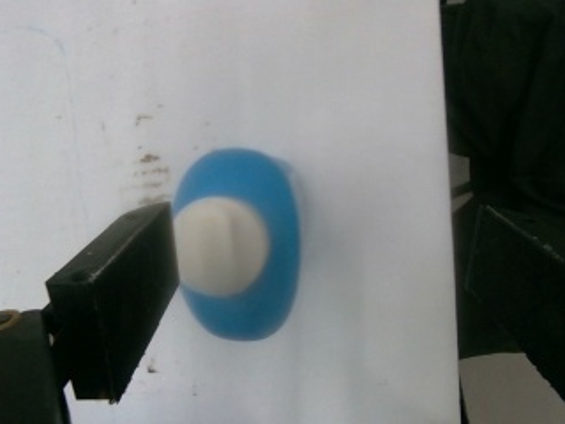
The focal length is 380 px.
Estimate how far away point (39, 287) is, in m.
0.331
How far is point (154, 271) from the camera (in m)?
0.090
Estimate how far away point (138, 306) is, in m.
0.082
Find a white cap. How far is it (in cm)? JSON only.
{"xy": [221, 246], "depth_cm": 11.8}
